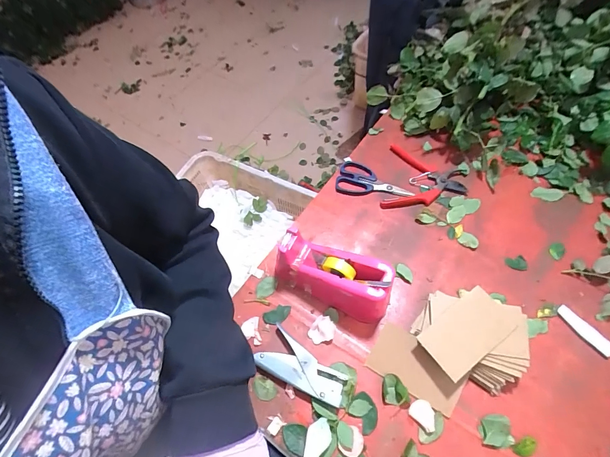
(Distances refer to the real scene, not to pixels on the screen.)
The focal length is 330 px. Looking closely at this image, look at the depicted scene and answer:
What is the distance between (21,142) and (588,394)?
72.1cm

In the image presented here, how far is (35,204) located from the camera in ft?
0.570

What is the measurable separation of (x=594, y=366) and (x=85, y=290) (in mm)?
687

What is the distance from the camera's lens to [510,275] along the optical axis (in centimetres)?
59.1

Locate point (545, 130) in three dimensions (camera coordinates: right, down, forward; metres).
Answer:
(0.529, -0.216, 0.717)

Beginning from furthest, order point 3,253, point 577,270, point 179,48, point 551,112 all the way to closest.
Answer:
point 179,48, point 551,112, point 577,270, point 3,253

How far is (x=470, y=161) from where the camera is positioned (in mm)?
713

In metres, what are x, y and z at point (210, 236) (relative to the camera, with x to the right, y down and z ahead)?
(-0.107, 0.009, 0.369)

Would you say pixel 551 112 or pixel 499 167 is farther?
pixel 551 112

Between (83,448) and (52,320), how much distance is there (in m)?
0.099

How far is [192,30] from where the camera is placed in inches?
77.32

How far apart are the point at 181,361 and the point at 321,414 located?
0.927 feet

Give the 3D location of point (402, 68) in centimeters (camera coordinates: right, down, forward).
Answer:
(22.8, -37.7, 76.5)

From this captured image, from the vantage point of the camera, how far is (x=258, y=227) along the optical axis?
132.4cm

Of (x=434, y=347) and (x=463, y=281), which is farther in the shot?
(x=463, y=281)

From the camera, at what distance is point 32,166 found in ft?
0.565

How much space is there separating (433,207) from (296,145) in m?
1.144

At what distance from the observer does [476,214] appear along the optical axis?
650mm

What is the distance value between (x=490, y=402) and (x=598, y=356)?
0.635 ft

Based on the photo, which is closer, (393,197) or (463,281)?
(463,281)

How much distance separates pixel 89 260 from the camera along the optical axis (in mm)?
197

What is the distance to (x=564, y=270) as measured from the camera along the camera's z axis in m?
0.581

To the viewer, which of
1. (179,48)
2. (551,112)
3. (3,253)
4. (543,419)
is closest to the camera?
(3,253)
